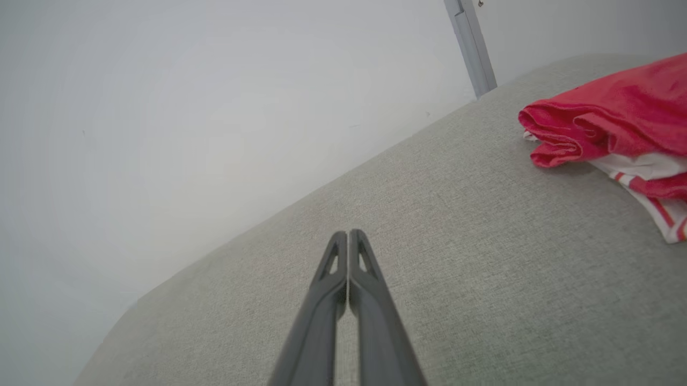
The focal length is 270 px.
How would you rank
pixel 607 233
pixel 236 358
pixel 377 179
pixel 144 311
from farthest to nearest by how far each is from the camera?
pixel 144 311, pixel 377 179, pixel 236 358, pixel 607 233

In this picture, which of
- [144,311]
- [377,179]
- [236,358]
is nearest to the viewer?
[236,358]

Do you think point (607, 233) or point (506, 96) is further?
point (506, 96)

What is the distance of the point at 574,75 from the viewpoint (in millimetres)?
320

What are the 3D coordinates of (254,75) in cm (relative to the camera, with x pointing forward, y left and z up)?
(51.4, 16.9, 22.9)

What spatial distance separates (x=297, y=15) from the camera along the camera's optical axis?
48.2 centimetres

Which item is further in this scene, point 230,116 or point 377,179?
point 230,116

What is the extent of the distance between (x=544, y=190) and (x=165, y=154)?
2.068 ft

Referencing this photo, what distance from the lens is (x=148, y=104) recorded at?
19.63 inches

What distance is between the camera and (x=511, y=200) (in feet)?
0.706

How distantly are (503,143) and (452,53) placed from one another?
349 millimetres

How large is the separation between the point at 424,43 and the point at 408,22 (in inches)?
1.97

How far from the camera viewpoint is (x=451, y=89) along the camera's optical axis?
56.7cm

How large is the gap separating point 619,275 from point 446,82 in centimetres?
50.6

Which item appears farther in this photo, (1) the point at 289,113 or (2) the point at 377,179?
(1) the point at 289,113

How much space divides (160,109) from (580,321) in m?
0.652

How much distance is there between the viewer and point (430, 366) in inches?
6.50

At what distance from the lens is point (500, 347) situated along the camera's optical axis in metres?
0.153

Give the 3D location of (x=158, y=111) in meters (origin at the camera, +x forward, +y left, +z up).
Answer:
(0.510, 0.356, 0.160)

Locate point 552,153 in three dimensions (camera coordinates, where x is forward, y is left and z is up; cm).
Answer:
(20.6, -16.7, 3.1)

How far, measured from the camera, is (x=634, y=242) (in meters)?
0.149

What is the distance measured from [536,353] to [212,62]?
60.0 cm

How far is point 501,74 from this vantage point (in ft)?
1.847
